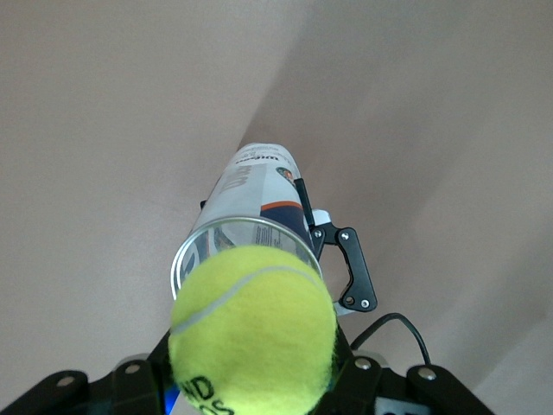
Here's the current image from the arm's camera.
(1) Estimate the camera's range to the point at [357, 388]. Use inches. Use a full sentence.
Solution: The camera depth at the point at [357, 388] is 3.8 inches.
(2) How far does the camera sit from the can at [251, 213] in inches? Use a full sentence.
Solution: The range from the camera to the can at [251, 213] is 6.4 inches.
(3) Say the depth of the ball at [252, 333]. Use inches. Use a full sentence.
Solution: The camera sees the ball at [252, 333] at a depth of 4.0 inches.
